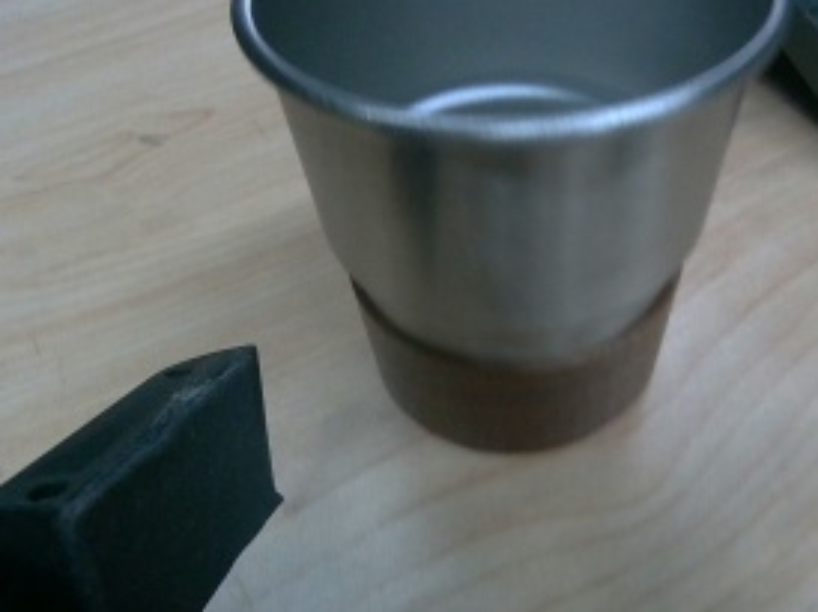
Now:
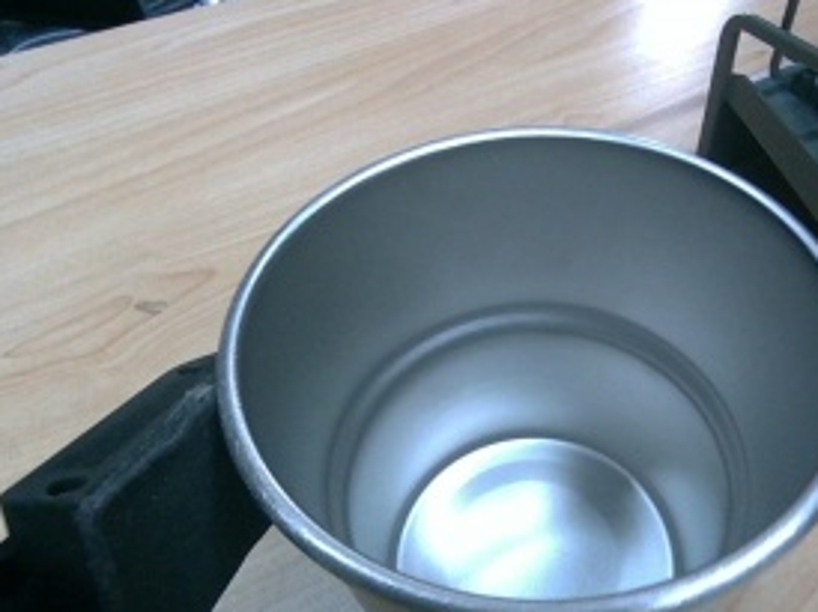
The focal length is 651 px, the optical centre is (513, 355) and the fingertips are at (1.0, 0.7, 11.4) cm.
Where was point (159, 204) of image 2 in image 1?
[157, 56]
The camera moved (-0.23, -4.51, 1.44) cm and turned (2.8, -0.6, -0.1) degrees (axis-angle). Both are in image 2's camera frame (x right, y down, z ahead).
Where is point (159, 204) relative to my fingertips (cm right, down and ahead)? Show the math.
In image 1: (157, 56)
Lens distortion: small
Without the rotation = (157, 56) rotated by (-2.8, 0.6, 0.1) degrees = (174, 95)
Shift in y = 95 - 204 = -109 px
Pixels from centre = 95 - 355 = -260 px
Depth = (focal length * move down - pixels from centre * move ahead) / shift = (651 * (-4.51) - (-260) * 1.44) / (-109) = (-2936.01 - (-374.4)) / (-109) = -2561.61 / (-109) = 23.5 cm
Right of the camera ≈ -12.9 cm
Down from the camera ≈ -5.6 cm
Offset = (right, down, depth) - fingertips = (-12.9, -5.6, 23.5) - (1.0, 0.7, 11.4) = (-13.9, -6.3, 12.1) cm
If I closed now, would that point be between the fingertips? no
